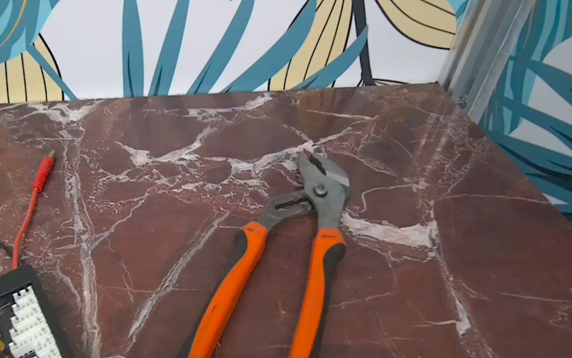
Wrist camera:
the surface at (x=532, y=285) distance from lens: 0.277 m.
estimated depth of the surface at (x=13, y=344): 0.168 m.
depth to the surface at (x=110, y=69): 0.407 m.
the surface at (x=501, y=212)-to-surface at (x=184, y=62) depth gap: 0.097 m.
farther from viewpoint the surface at (x=171, y=114) vs the surface at (x=296, y=81): The surface at (x=296, y=81).
3D distance between the surface at (x=171, y=114) and the surface at (x=296, y=81): 0.154 m.
